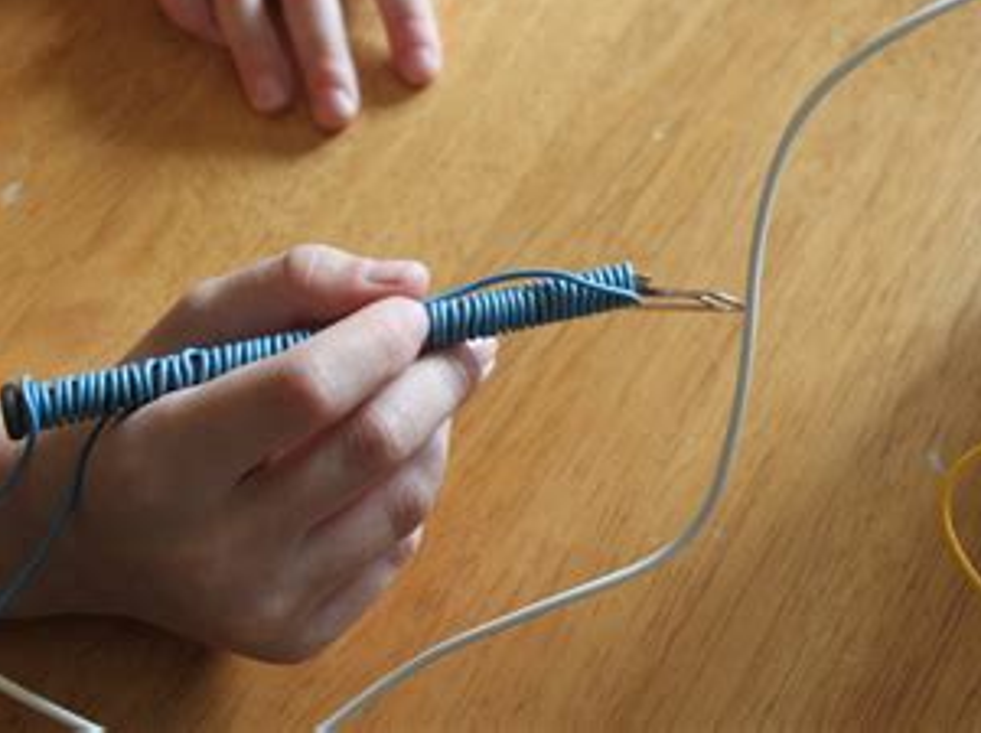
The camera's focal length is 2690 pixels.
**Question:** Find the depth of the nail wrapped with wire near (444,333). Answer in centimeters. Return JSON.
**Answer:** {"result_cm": 59}

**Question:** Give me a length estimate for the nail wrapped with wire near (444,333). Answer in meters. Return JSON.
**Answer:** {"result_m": 0.16}

